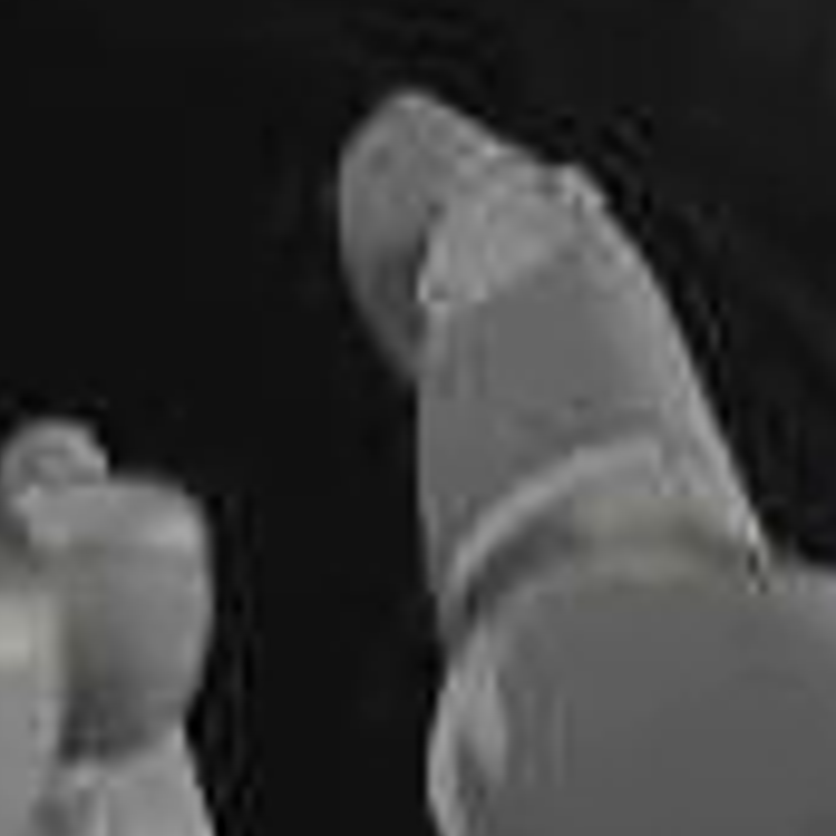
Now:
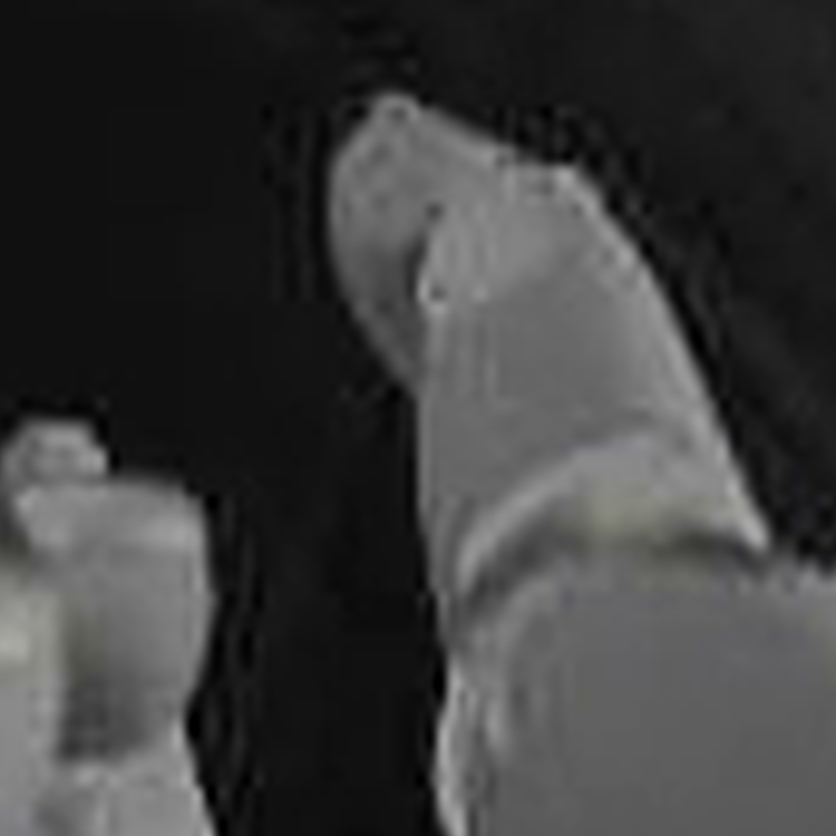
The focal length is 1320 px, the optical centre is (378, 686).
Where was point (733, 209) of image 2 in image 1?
[822, 224]
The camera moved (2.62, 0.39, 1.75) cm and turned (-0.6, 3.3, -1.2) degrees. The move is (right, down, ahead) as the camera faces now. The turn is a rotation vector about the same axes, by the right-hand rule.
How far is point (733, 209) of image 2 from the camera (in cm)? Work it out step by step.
In image 1: (822, 224)
Lens distortion: too large to triangulate
Estimated depth ≈ 123.4 cm
